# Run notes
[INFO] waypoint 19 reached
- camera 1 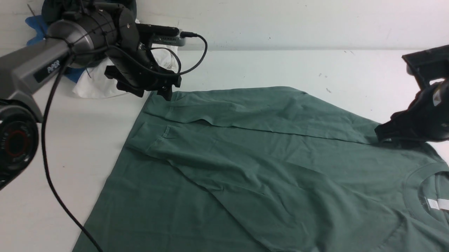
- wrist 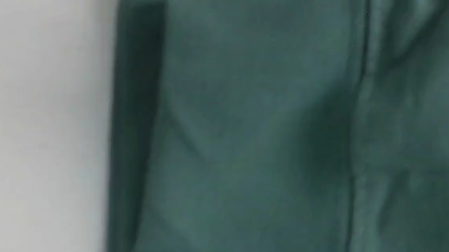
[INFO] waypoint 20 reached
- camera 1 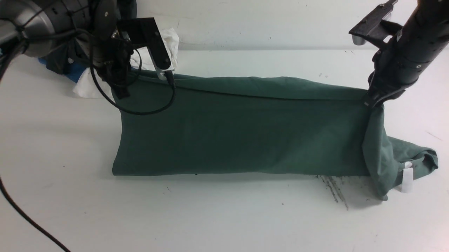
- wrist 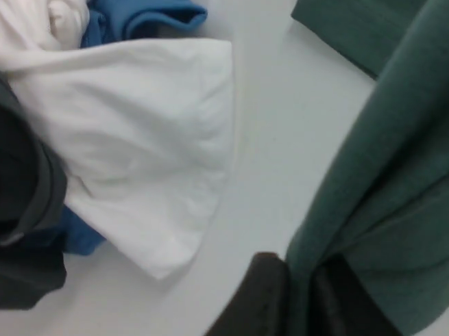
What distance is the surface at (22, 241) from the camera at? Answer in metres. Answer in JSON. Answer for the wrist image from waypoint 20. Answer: {"result_m": 0.386}
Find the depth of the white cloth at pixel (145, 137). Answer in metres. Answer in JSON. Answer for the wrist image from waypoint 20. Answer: {"result_m": 0.317}
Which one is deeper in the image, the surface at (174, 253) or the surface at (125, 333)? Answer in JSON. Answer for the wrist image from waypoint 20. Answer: {"result": "surface at (125, 333)"}
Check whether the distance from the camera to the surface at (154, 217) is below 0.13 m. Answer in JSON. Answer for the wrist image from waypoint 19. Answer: {"result": false}
